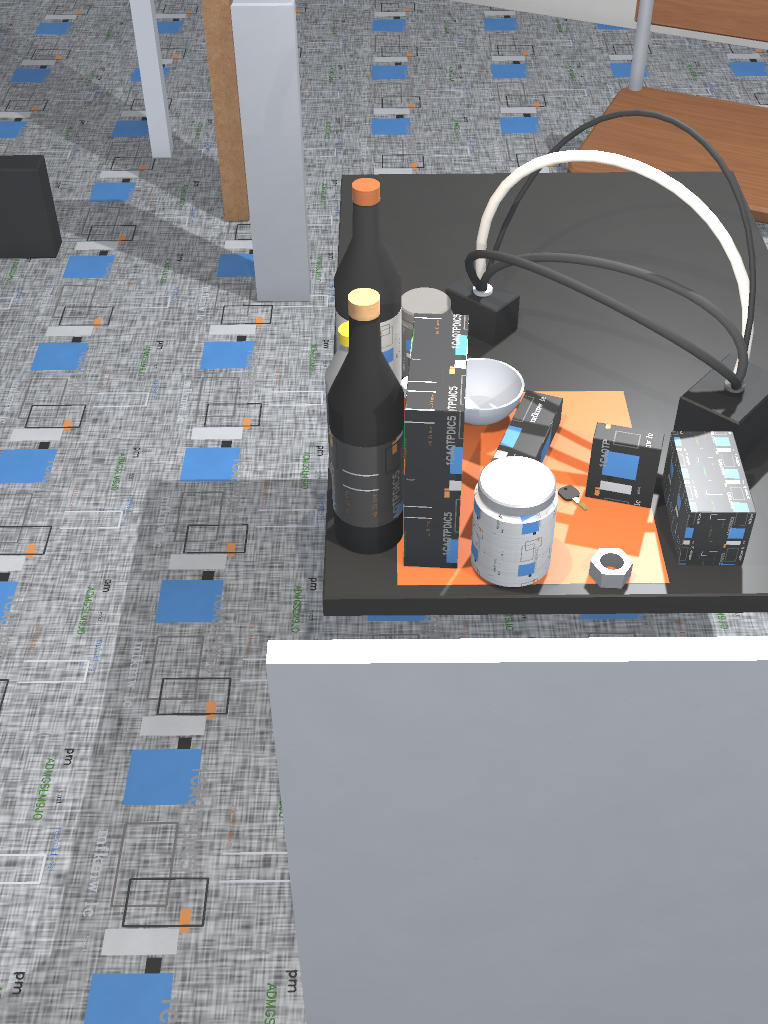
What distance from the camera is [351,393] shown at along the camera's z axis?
46.79 inches

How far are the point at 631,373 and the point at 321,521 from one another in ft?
2.81

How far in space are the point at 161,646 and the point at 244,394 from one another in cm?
69.2

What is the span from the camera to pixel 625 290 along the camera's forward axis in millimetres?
1695

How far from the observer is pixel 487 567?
1.27m

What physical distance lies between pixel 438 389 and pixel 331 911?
19.29 inches

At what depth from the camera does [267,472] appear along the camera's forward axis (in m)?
2.37

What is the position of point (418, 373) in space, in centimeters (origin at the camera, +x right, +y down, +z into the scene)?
(3.4, -13.6, 120.3)

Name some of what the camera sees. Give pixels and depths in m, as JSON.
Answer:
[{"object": "key", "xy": [571, 495], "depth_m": 1.382}, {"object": "bottle", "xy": [366, 437], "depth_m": 1.210}]

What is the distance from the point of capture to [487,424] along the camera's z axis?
146.5 cm

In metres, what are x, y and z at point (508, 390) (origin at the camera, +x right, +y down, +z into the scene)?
(0.152, -0.148, 1.500)

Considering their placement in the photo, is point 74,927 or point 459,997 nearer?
point 459,997

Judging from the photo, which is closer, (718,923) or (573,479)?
(718,923)

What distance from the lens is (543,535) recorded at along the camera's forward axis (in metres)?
1.24

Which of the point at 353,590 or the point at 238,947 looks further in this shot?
the point at 238,947

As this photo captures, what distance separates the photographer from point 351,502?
127.4 centimetres

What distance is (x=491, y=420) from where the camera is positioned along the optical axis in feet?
4.76

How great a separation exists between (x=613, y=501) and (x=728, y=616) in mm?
808
